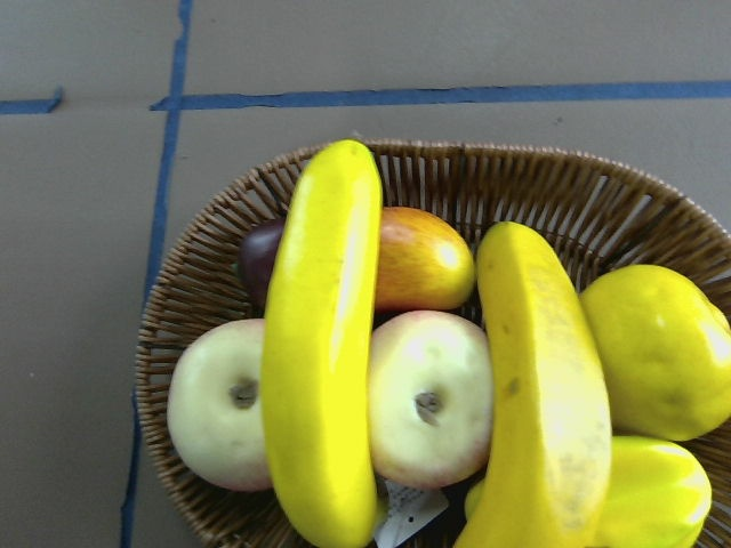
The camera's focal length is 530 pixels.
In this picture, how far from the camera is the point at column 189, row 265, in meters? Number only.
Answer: 0.293
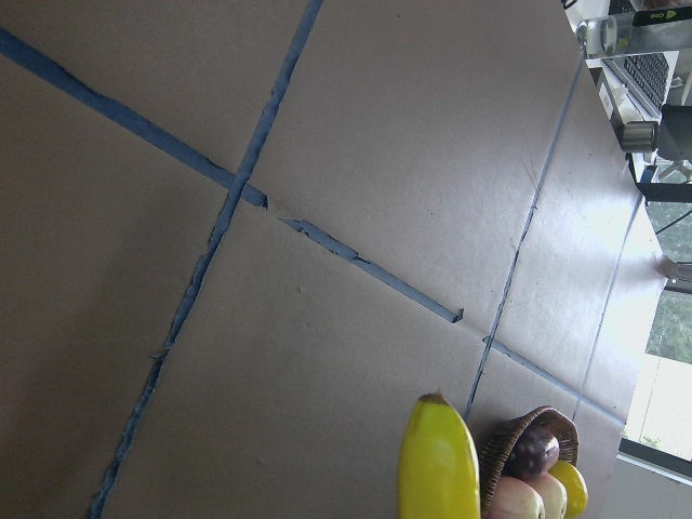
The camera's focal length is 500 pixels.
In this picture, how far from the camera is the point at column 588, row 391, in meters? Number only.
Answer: 0.911
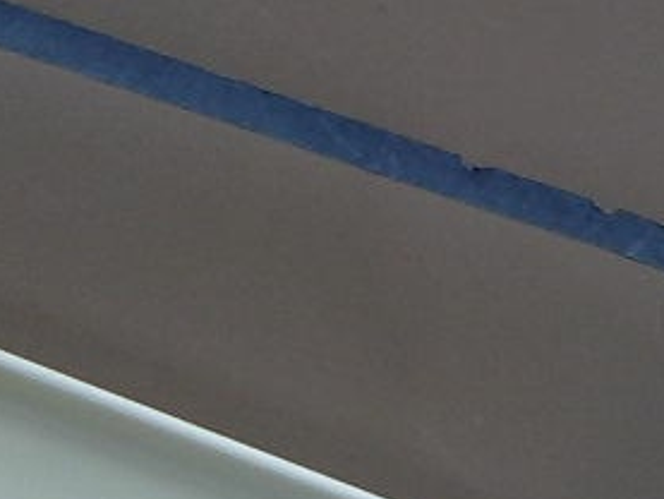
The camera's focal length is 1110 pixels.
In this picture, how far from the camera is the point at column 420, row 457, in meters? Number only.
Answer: 0.234
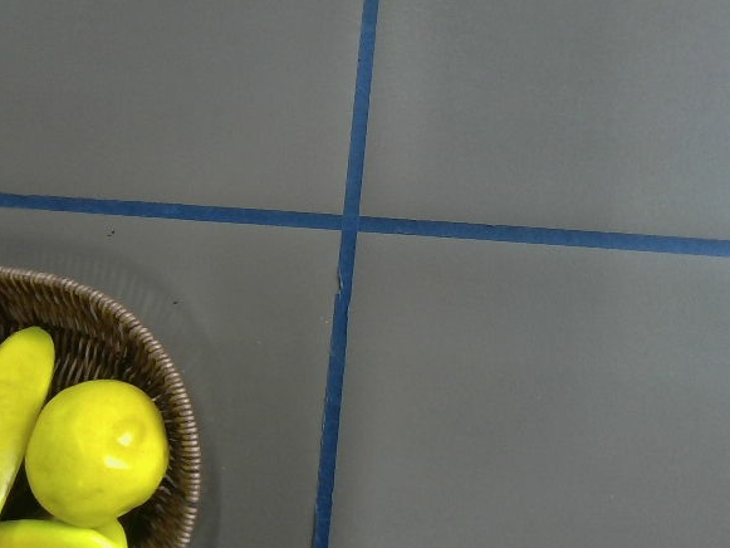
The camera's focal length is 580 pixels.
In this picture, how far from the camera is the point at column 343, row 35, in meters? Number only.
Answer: 0.387
